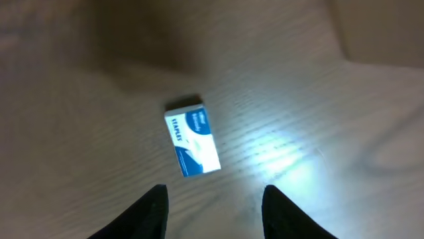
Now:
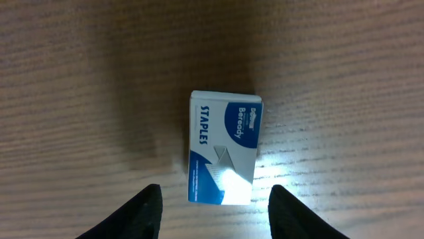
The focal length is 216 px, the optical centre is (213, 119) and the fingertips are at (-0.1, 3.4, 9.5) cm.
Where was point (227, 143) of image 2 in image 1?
[193, 135]
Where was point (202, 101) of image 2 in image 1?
[171, 117]
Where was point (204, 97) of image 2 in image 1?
[171, 114]
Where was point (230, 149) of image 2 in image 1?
[196, 138]
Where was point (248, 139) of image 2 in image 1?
[204, 129]
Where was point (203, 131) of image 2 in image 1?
[177, 133]
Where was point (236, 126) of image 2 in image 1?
[194, 124]
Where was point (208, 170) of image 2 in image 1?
[188, 154]
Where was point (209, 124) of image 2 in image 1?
[179, 128]
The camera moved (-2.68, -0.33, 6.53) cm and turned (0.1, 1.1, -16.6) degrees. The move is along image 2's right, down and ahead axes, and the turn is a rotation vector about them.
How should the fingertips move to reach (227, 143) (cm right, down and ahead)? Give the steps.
Match in image 1: (193, 135)
Lens distortion: small
Corrected for the turn = (193, 135) rotated by (-0.1, -1.1, 16.6) degrees = (185, 128)
Shift in x = 185 − 227 = -42 px
Pixels from centre = 185 − 213 = -28 px
Depth = (focal length × move right − pixels from centre × move ahead) / shift = (216 × (-2.68) − (-28) × 6.53) / (-42) = (-578.88 − (-182.84)) / (-42) = -396.04 / (-42) = 9.4 cm
Right of the camera = (x − centre x) × depth / focal length = (227 − 213) × 9.4 / 216 = 0.6 cm
Down from the camera = (y − centre y) × depth / focal length = (143 − 119) × 9.4 / 216 = 1.0 cm
Offset = (right, down, depth) − fingertips = (0.6, 1.0, 9.4) − (-0.1, 3.4, 9.5) = (0.7, -2.4, -0.1) cm
Between the fingers? no
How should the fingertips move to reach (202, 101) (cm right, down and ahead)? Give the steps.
Match in image 1: (171, 117)
Lens distortion: small
Corrected for the turn = (171, 117) rotated by (-0.1, -1.1, 16.6) degrees = (169, 105)
Shift in x = 169 − 202 = -33 px
Pixels from centre = 169 − 213 = -44 px
Depth = (focal length × move right − pixels from centre × move ahead) / shift = (216 × (-2.68) − (-44) × 6.53) / (-33) = (-578.88 − (-287.32)) / (-33) = -291.56 / (-33) = 8.8 cm
Right of the camera = (x − centre x) × depth / focal length = (202 − 213) × 8.8 / 216 = -0.4 cm
Down from the camera = (y − centre y) × depth / focal length = (101 − 119) × 8.8 / 216 = -0.7 cm
Offset = (right, down, depth) − fingertips = (-0.4, -0.7, 8.8) − (-0.1, 3.4, 9.5) = (-0.3, -4.1, -0.7) cm
Between the fingers? no
